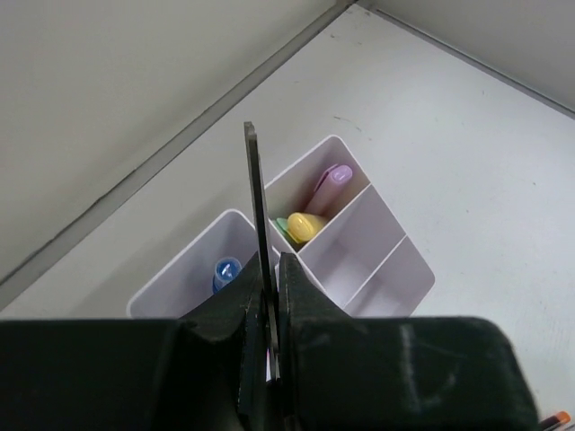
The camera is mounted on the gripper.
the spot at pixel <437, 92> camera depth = 53.7 cm
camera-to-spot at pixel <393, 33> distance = 59.5 cm
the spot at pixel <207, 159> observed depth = 41.9 cm
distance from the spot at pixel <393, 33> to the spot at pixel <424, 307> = 47.0 cm
